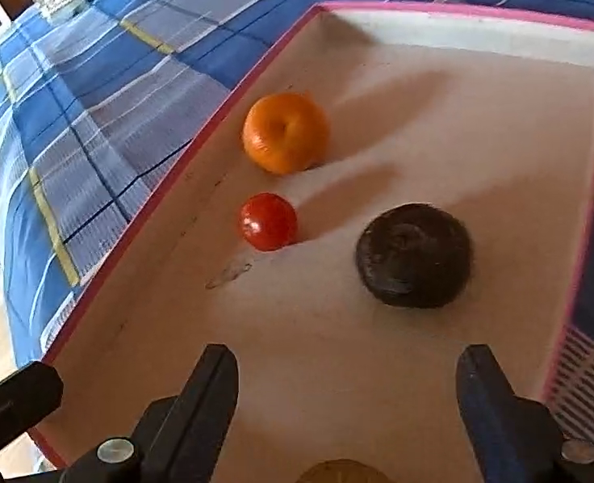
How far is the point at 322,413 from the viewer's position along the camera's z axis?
17.5 centimetres

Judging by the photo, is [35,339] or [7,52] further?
[7,52]

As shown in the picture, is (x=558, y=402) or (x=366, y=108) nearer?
(x=558, y=402)

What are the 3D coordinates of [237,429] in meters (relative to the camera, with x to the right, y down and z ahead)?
(-0.024, 0.073, 0.183)

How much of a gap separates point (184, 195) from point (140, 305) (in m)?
0.060

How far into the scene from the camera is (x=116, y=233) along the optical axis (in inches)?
10.80

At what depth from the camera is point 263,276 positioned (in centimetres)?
22.0

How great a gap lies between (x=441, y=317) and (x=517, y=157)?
0.289ft

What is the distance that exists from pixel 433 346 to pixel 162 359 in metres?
0.117

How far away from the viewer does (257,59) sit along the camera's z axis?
0.341 m

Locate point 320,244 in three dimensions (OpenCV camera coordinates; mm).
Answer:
(10, 1, 221)

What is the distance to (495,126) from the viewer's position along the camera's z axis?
8.90 inches

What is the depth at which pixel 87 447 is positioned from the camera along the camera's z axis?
19.7 cm

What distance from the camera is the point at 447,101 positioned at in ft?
0.810

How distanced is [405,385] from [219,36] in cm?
32.7

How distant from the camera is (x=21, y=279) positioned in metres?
0.327

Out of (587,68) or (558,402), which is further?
(587,68)

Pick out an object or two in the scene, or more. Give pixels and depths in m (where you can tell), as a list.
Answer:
- orange fruit (286, 131): 0.229 m
- tray (585, 174)
